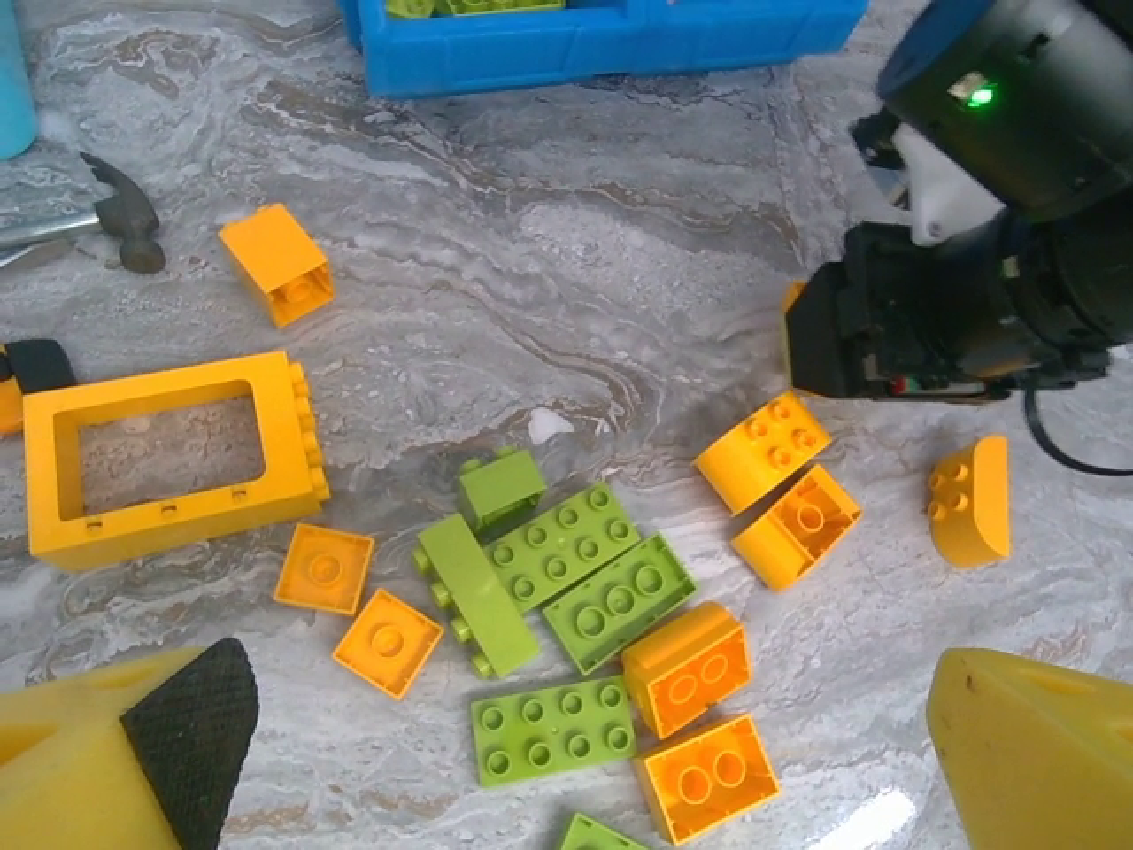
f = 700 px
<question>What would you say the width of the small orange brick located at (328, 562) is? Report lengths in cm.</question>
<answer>The small orange brick located at (328, 562): about 3.2 cm.</answer>
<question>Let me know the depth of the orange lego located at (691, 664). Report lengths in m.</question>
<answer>Around 0.275 m.</answer>
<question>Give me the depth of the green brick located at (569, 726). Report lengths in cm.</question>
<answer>I'd estimate 27.7 cm.</answer>
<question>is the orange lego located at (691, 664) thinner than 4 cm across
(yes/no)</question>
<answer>no</answer>
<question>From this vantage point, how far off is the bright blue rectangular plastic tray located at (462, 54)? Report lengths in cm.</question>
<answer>It's roughly 35.7 cm from the lens.</answer>
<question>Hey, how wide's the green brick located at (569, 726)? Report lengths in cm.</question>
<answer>Something like 3.0 cm.</answer>
